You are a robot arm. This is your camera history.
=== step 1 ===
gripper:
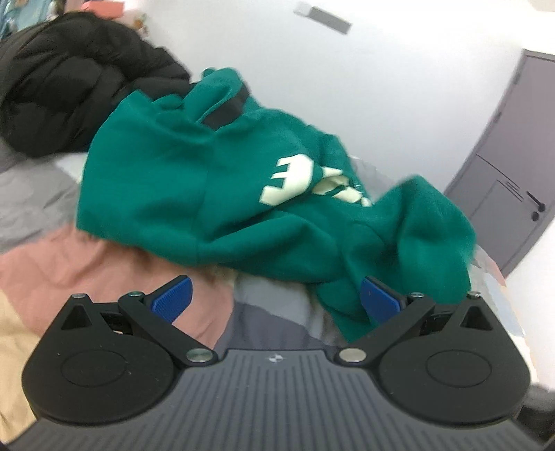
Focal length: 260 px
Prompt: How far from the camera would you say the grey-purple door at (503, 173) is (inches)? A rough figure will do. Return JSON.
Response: {"answer_in": 49}

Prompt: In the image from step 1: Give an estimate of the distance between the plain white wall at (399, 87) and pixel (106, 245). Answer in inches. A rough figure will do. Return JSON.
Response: {"answer_in": 73}

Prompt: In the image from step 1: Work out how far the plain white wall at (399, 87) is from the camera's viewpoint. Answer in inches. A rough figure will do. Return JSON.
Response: {"answer_in": 59}

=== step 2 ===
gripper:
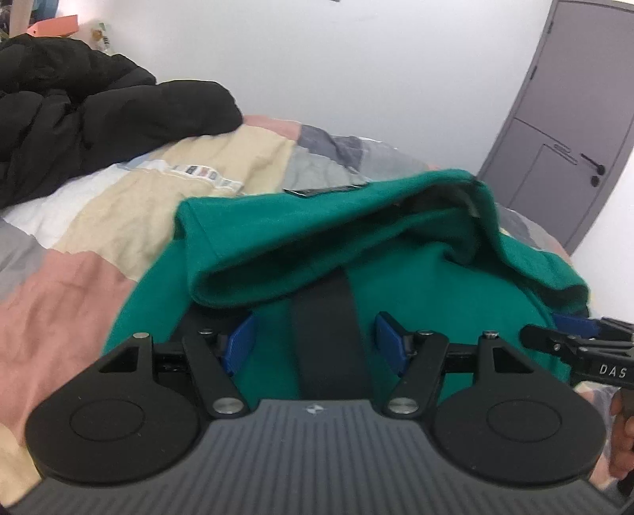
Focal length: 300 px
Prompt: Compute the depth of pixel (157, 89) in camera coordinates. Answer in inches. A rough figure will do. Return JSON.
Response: {"answer_in": 16}

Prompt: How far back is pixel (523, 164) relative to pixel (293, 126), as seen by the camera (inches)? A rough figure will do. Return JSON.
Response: {"answer_in": 30}

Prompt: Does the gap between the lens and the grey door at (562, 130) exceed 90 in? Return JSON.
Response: {"answer": false}

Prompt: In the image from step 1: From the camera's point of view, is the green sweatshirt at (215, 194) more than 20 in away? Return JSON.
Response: {"answer": false}

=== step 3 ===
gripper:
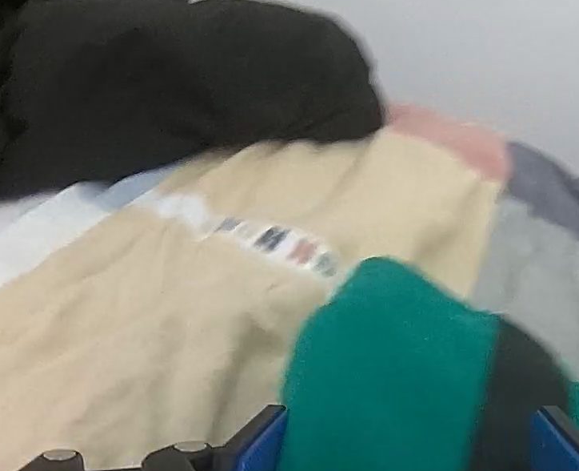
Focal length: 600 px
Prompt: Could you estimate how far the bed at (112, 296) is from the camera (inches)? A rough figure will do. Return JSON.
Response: {"answer_in": 12}

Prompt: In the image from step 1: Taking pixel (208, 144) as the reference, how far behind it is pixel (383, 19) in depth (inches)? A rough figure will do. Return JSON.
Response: {"answer_in": 35}

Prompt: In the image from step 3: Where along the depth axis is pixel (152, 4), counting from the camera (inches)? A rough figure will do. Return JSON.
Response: {"answer_in": 17}

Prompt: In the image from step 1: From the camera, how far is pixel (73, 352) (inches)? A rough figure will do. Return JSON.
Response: {"answer_in": 2}

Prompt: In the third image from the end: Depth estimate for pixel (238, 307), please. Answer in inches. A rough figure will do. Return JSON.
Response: {"answer_in": 11}

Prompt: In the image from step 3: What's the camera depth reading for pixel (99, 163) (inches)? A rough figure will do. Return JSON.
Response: {"answer_in": 16}

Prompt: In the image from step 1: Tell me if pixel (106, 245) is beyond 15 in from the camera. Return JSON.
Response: {"answer": false}

